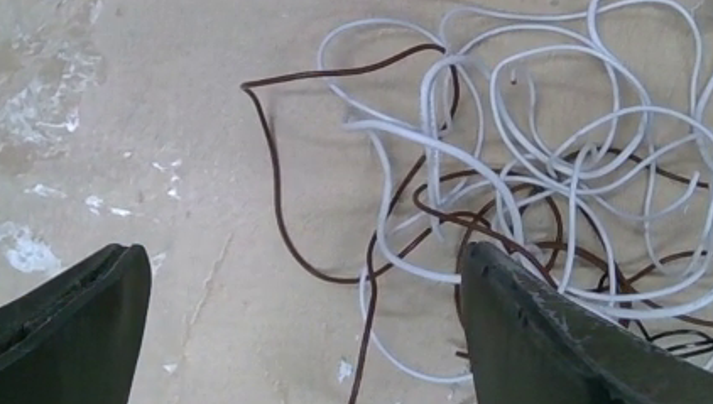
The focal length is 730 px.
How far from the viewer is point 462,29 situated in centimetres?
26.7

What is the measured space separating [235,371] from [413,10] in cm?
14.9

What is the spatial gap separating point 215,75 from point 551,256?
0.465 feet

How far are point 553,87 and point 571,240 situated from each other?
2.24 inches

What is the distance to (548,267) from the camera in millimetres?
273

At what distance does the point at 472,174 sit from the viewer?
270 mm

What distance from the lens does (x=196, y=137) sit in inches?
10.56

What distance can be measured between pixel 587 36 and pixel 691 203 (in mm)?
73

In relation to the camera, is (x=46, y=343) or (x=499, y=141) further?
(x=499, y=141)

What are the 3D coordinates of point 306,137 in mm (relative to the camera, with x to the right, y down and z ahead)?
(-19, -24, 269)

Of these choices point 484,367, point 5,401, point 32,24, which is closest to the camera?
point 5,401

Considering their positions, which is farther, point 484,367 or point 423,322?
point 423,322

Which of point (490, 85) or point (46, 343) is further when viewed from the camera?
point (490, 85)

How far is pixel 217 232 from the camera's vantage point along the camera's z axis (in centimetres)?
27.0

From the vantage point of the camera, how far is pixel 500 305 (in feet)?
0.389

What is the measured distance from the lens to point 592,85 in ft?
0.884

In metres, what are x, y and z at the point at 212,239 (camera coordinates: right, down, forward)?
(-0.054, 0.013, 0.271)

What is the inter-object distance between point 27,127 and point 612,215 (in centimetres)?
22.0

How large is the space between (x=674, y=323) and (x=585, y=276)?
38mm

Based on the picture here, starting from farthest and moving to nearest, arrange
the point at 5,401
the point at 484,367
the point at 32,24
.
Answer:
1. the point at 32,24
2. the point at 484,367
3. the point at 5,401

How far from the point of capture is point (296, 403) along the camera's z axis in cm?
27.5

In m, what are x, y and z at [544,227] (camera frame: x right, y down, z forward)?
(0.070, 0.009, 0.273)

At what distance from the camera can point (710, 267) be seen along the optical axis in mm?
274
